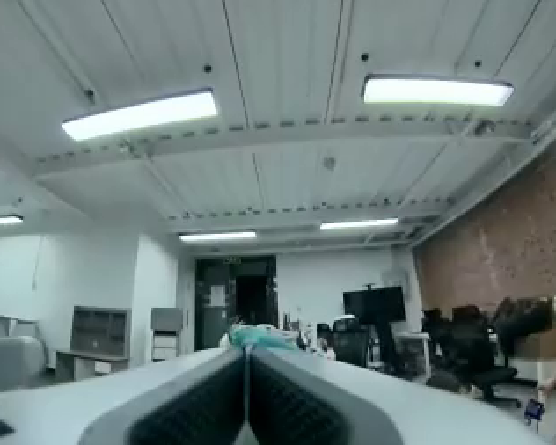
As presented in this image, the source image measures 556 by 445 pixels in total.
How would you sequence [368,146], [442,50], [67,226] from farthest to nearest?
[67,226], [368,146], [442,50]

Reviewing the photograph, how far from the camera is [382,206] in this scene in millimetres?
4333

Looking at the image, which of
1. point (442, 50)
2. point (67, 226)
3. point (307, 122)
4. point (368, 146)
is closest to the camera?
point (442, 50)

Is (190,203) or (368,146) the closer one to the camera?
(368,146)

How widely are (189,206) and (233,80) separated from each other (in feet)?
8.074

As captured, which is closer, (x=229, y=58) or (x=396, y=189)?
(x=229, y=58)

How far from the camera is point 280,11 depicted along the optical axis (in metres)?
1.416

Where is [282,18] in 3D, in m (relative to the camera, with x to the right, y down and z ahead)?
(0.056, -1.312, 1.465)

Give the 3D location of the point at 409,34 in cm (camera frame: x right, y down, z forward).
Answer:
(96.2, -132.3, 158.1)

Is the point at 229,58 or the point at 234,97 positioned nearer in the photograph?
the point at 229,58

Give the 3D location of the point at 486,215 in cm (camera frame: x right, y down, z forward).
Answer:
(300.4, -8.8, 337.1)

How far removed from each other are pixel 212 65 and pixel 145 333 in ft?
11.386

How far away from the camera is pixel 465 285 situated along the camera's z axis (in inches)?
150.56

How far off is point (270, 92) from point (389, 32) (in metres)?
1.015

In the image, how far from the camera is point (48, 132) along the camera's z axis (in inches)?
80.98

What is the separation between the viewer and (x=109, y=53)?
4.853 ft

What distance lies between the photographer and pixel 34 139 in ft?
6.880

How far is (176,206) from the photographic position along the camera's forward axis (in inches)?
153.83

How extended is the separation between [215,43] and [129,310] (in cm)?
321.3

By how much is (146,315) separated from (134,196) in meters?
1.752

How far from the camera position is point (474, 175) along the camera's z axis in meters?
3.513

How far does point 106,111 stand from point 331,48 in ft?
5.417

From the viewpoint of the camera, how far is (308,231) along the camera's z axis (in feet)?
15.663
